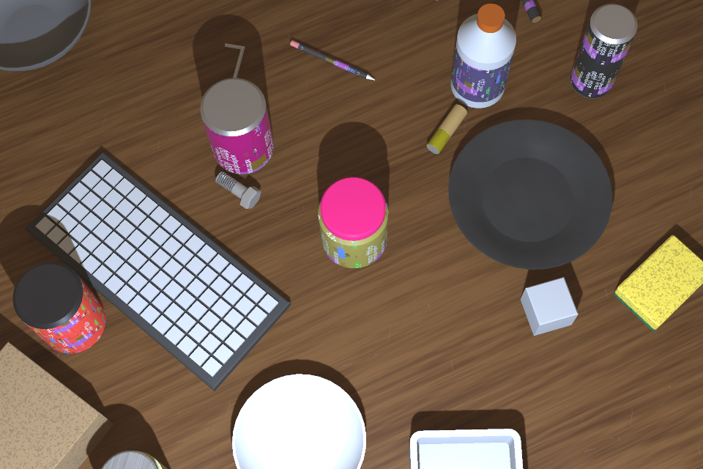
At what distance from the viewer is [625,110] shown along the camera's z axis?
1.28 m

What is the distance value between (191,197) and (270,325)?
0.628 feet

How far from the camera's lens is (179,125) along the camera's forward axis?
1.28 meters

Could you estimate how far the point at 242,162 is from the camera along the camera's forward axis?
1.22m

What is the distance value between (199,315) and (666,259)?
0.53 meters

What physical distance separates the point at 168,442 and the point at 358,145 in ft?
1.37

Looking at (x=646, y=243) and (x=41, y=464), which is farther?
(x=646, y=243)

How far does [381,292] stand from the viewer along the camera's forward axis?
1.20 m

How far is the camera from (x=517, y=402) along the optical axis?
1.15 metres

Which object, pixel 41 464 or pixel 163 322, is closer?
pixel 41 464

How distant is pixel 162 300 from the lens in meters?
1.18

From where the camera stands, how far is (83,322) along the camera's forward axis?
111.6 cm

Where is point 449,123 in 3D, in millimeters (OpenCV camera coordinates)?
(118, -134, 1255)

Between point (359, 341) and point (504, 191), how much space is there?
0.25 meters

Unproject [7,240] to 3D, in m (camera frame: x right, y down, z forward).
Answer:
(-0.407, 0.007, 1.230)

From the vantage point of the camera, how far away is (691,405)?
1145mm

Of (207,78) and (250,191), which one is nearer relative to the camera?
(250,191)
